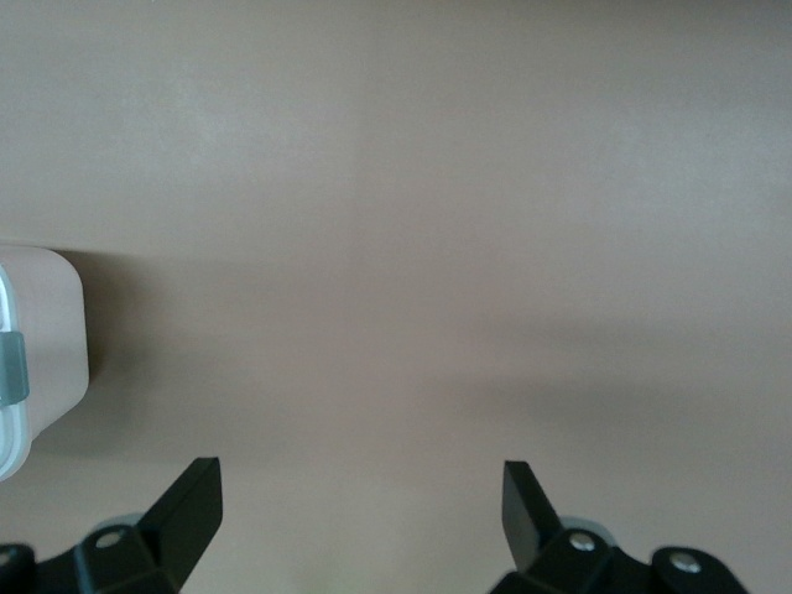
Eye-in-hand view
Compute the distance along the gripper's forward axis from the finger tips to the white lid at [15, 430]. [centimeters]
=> Approximately 26.7 cm.
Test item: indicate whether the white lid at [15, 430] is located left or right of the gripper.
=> Left.
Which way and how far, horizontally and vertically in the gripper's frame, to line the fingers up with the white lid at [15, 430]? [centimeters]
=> 34.0 cm left; 9.2 cm down.
